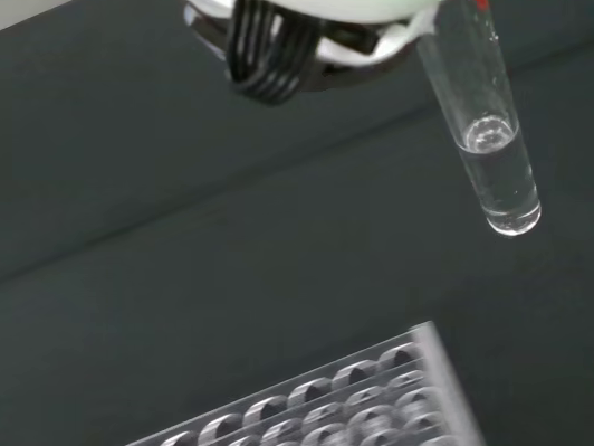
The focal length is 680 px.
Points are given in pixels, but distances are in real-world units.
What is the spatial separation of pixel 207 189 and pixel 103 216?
0.087m

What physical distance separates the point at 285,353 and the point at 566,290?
178 mm

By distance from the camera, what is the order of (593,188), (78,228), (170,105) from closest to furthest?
(593,188)
(78,228)
(170,105)

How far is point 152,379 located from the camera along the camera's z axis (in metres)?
0.450

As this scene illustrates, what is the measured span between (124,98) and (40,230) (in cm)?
14.5

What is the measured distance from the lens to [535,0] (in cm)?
56.1

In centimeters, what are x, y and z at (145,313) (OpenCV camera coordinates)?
(-10.7, 6.4, 48.2)

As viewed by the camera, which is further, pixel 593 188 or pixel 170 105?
pixel 170 105

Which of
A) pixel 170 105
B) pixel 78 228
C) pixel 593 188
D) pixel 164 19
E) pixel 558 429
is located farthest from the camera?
pixel 164 19

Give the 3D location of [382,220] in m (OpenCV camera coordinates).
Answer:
(0.060, -0.002, 0.476)

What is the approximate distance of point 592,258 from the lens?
16.65 inches

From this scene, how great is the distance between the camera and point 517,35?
0.544 m

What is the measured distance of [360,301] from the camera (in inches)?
17.53

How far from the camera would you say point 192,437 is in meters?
0.351

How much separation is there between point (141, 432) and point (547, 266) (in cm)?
27.5

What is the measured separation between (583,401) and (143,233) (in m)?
0.325

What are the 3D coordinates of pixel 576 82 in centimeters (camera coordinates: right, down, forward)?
(20.4, -10.3, 50.3)

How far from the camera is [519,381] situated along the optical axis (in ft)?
1.284

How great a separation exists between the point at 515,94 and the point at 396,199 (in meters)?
0.124

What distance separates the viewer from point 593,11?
537mm

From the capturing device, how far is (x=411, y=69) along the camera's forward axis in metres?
0.552

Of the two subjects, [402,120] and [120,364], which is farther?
[402,120]
